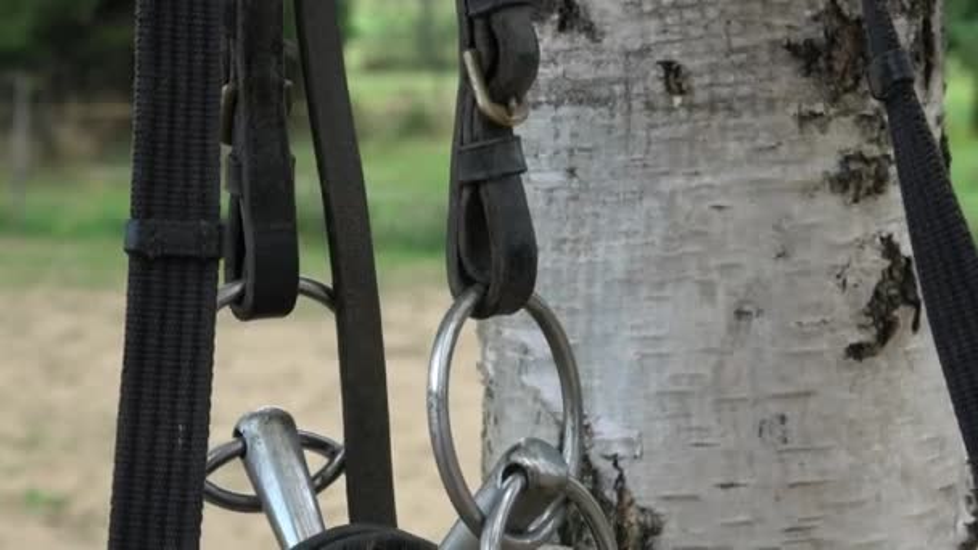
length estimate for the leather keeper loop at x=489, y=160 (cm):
2
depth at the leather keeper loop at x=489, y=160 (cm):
67
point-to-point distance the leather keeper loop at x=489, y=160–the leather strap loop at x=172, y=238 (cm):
9
